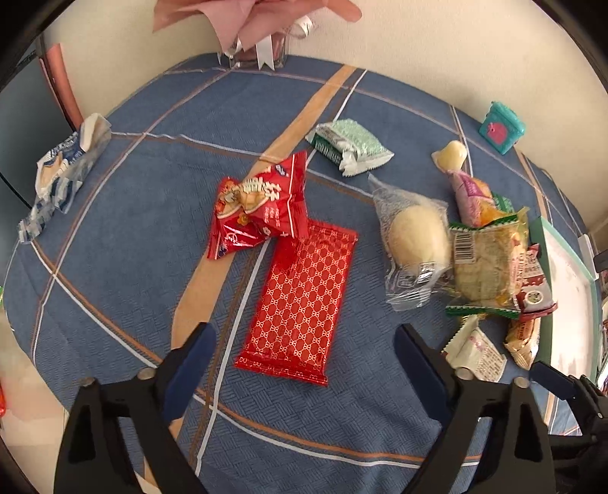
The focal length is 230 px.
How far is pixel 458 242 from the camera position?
152 millimetres

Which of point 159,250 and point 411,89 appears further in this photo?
point 411,89

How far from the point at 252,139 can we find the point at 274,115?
0.057 m

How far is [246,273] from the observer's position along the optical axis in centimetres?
16.8

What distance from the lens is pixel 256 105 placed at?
0.257 m

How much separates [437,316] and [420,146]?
0.216 metres

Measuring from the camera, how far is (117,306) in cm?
14.6

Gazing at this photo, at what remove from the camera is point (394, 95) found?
307mm

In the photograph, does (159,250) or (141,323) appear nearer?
(141,323)

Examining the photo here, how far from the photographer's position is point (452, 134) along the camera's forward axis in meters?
0.278

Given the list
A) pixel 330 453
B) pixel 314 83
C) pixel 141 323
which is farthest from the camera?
pixel 314 83

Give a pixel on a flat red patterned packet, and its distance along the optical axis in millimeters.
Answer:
(300,300), 158 millimeters

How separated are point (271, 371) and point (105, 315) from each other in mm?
149

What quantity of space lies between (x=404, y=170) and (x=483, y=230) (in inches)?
4.69

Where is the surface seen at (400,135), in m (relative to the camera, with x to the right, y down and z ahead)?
(0.128, -0.165, 0.253)

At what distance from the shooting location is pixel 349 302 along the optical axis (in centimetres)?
16.5

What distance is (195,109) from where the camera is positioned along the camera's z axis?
9.96 inches

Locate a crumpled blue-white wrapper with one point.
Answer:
(61, 167)

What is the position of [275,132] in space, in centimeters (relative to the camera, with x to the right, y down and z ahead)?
(-3.1, -14.6, 23.3)
